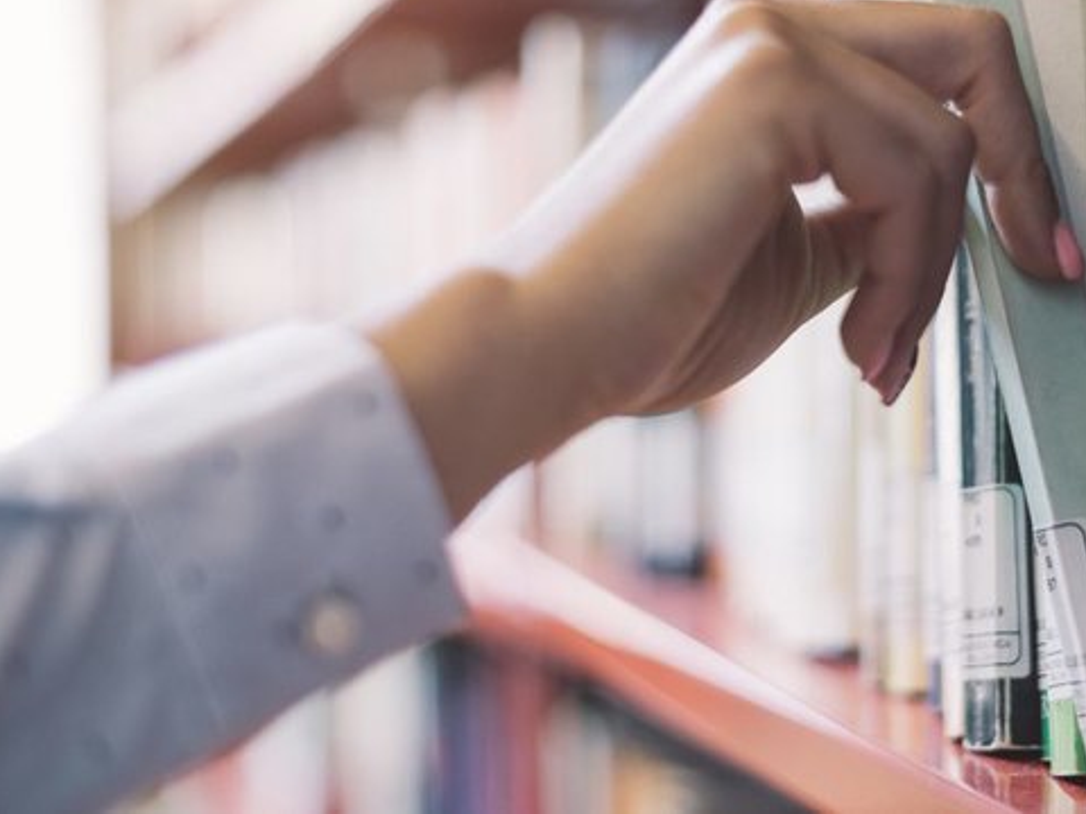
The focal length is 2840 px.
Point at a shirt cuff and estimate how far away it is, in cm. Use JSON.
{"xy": [288, 516], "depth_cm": 68.4}
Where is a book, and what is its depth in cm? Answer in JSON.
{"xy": [1030, 317], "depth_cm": 70.1}
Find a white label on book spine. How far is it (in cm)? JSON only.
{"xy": [1066, 107], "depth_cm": 70.1}
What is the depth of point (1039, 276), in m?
0.701
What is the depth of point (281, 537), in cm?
68.2
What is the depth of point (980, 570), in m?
0.742
